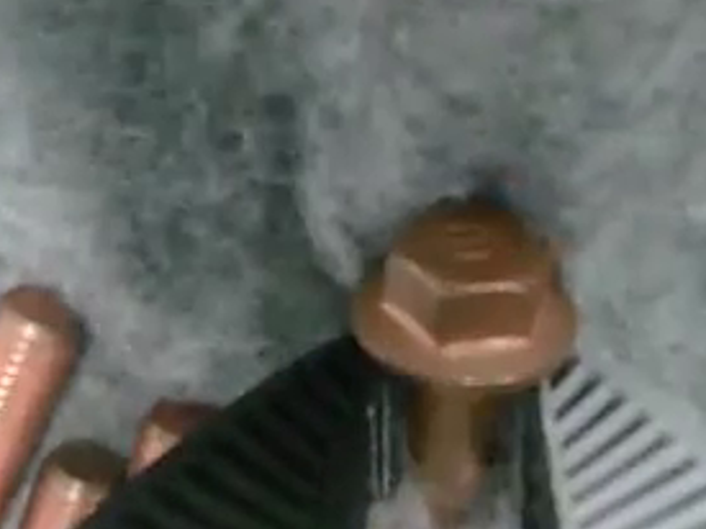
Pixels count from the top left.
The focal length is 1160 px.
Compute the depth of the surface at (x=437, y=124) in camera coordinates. About 10.3 centimetres from the camera.
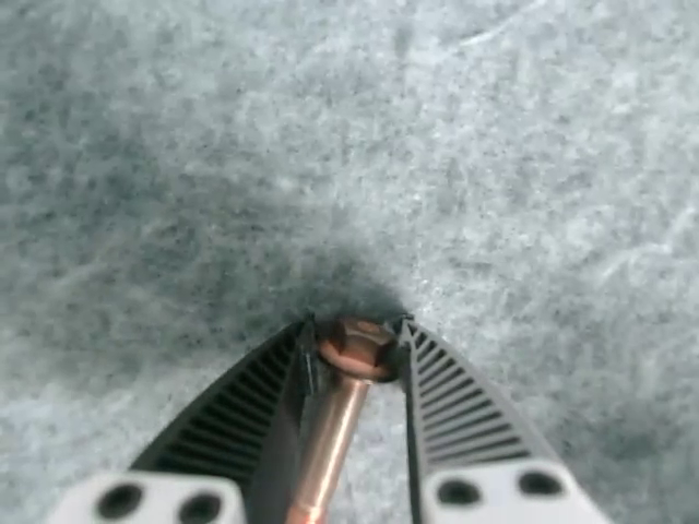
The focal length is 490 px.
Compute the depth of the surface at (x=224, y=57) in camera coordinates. About 11.4 centimetres from the camera.
